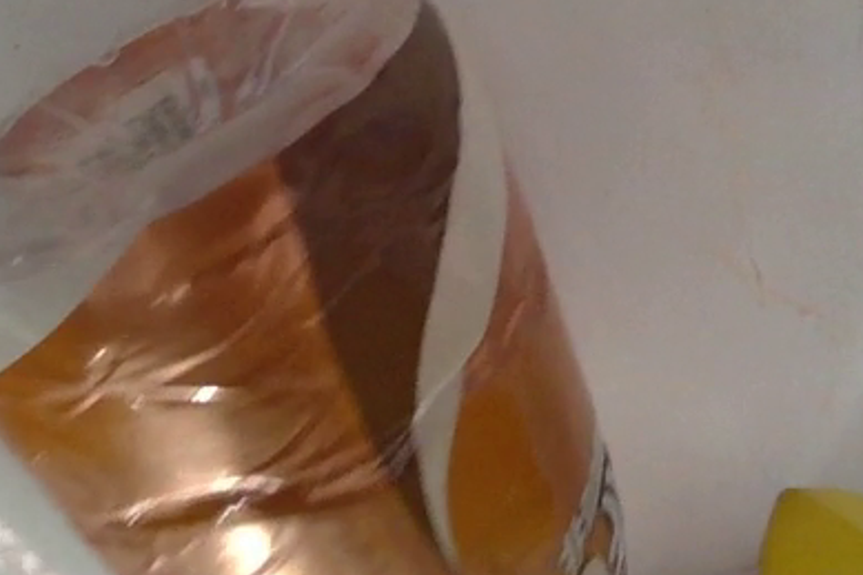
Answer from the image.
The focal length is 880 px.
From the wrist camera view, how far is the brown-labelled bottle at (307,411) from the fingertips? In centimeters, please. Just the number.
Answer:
2.2
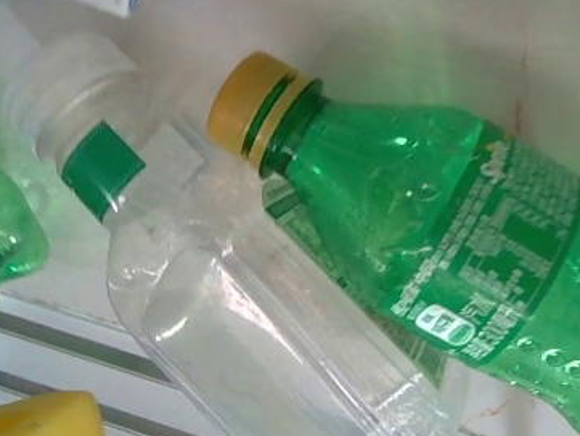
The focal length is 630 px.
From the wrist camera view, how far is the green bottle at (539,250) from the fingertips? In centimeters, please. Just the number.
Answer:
6.9
